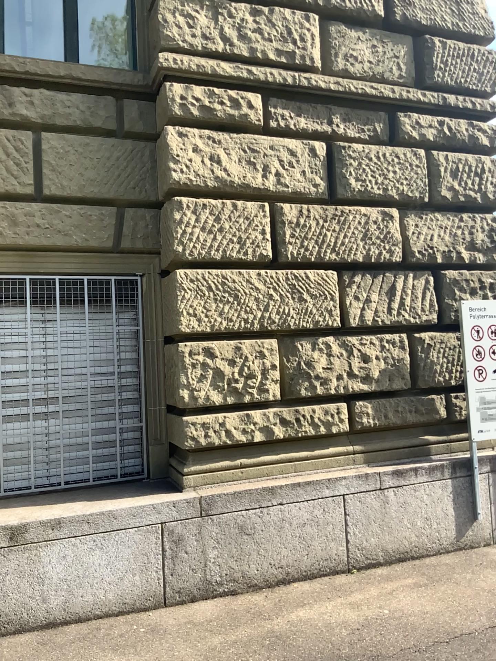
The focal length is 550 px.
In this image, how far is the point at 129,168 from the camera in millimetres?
4090

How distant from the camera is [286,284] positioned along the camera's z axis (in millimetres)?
4039

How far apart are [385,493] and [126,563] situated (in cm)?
188

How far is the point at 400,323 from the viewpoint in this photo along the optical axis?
14.3ft

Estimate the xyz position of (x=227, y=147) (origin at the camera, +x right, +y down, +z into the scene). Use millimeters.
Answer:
(-143, -1286, 4016)

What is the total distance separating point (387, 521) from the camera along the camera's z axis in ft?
13.1

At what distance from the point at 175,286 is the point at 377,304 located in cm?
161

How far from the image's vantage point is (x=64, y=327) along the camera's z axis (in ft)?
13.3

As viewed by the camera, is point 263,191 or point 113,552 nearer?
point 113,552

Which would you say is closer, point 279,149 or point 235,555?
point 235,555

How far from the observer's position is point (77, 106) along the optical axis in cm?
397

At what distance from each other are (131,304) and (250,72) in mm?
1962

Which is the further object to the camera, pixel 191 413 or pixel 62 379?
pixel 62 379

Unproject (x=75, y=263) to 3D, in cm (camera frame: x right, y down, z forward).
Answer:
(-124, -43, 395)

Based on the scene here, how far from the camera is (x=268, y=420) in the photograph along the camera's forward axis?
3.89m

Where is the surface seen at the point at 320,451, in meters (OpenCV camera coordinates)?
(0.54, 0.94, 4.02)

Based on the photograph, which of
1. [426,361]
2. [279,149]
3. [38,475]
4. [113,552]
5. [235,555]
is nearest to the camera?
[113,552]

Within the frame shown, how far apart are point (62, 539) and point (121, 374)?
132 cm

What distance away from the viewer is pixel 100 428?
411 cm

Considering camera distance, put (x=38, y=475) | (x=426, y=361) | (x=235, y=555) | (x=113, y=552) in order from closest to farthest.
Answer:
(x=113, y=552) → (x=235, y=555) → (x=38, y=475) → (x=426, y=361)

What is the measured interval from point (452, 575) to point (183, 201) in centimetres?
315

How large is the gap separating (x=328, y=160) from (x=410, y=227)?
878mm

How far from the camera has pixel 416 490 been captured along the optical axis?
4129 millimetres
